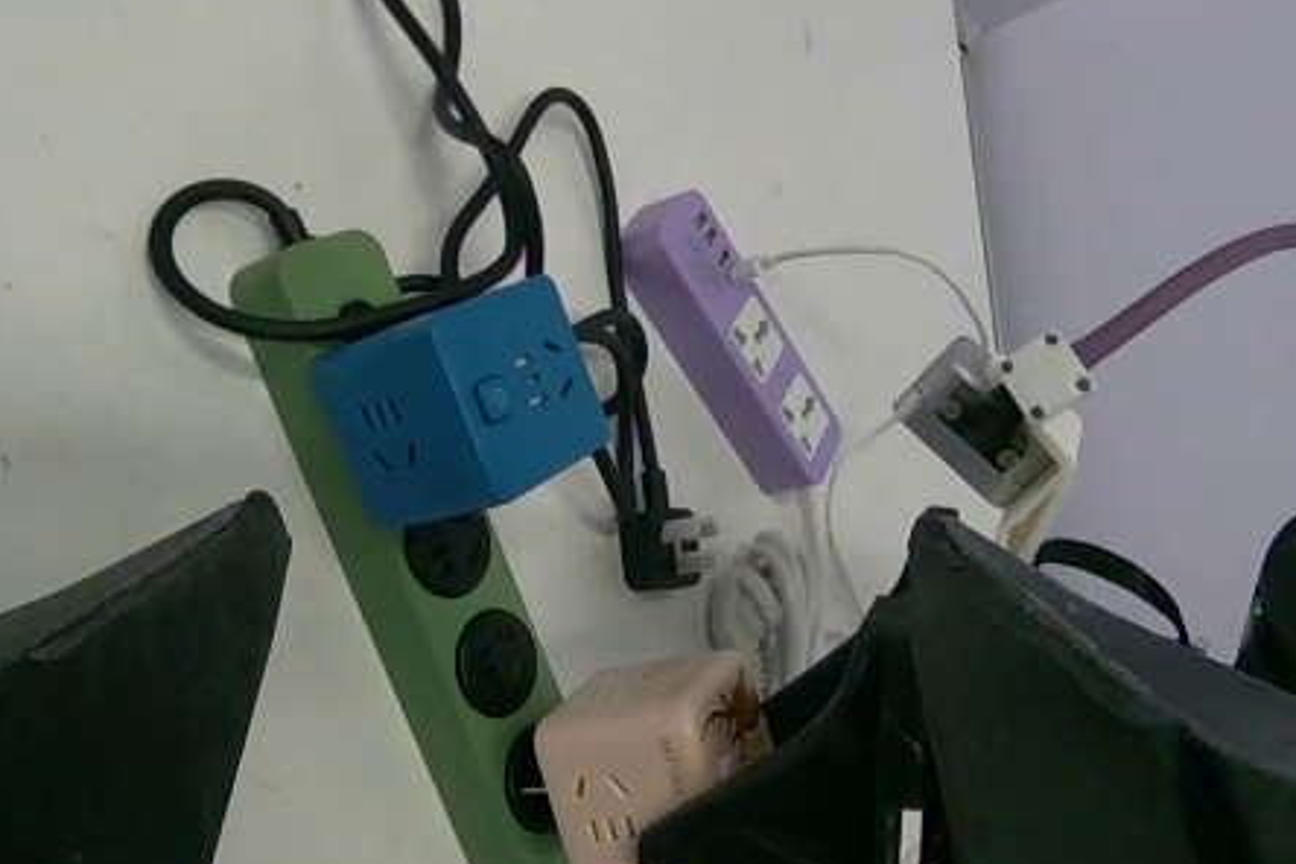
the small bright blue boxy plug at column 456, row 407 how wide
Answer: 7.8cm
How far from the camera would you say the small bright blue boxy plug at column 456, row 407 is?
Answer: 32.7cm
